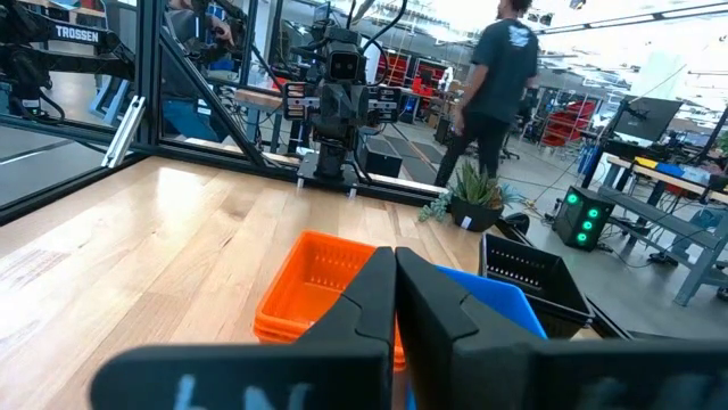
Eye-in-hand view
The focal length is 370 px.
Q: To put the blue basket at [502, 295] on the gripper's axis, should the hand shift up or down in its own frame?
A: Down
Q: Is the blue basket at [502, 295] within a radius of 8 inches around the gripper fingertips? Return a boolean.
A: False
